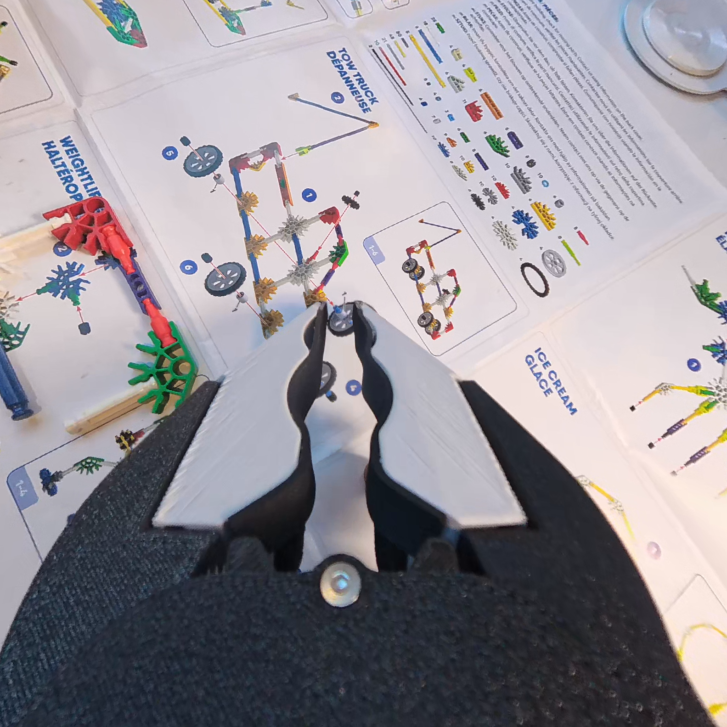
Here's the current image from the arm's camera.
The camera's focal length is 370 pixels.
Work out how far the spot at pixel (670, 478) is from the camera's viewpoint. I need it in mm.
About 182 millimetres.
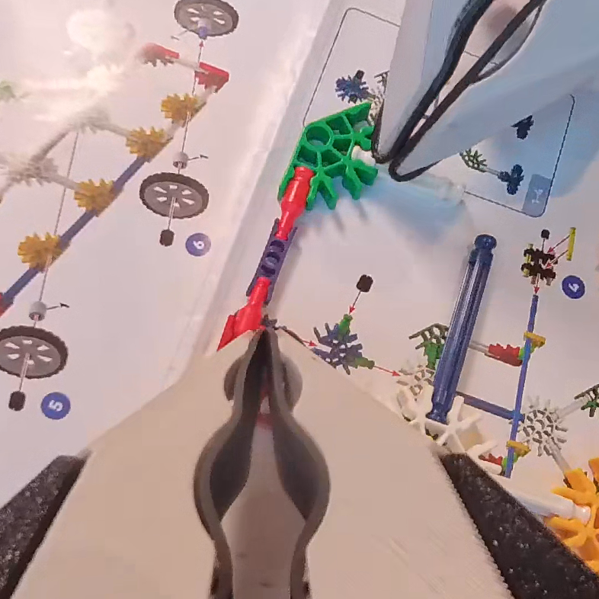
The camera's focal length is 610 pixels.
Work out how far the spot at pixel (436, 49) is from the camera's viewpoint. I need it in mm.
About 154 millimetres.
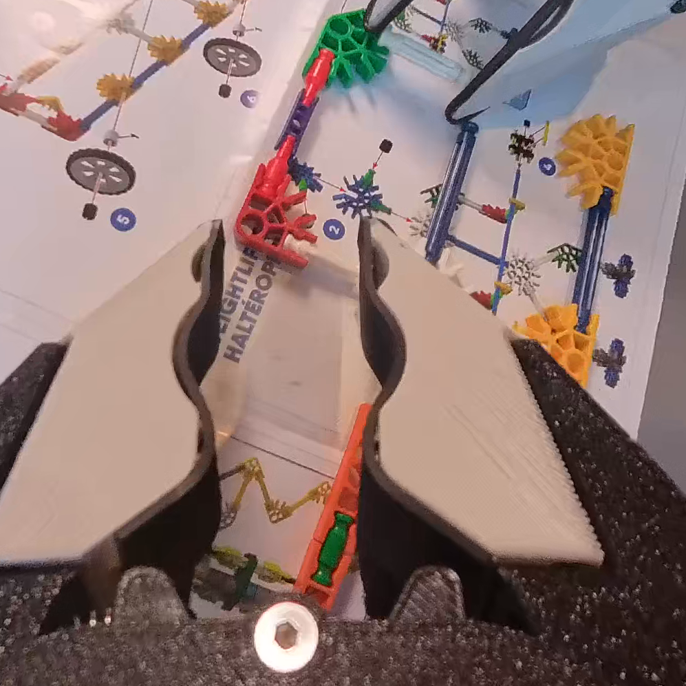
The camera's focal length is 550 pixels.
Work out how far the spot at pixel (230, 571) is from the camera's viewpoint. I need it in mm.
About 145 millimetres.
